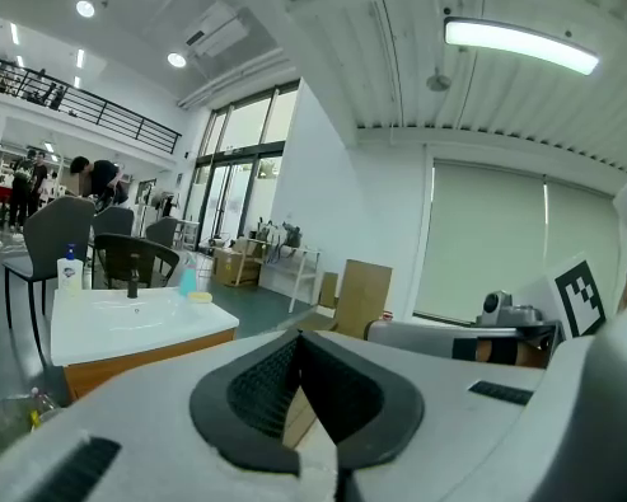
Point (408, 240) appears at a camera distance of eight feet.
The depth of point (394, 290) is eight feet.
In camera coordinates, point (457, 193) has a depth of seven feet.
Looking through the camera, point (310, 317) is about eight feet away.
Of point (412, 70) and point (185, 167), the one sitting further away is point (185, 167).
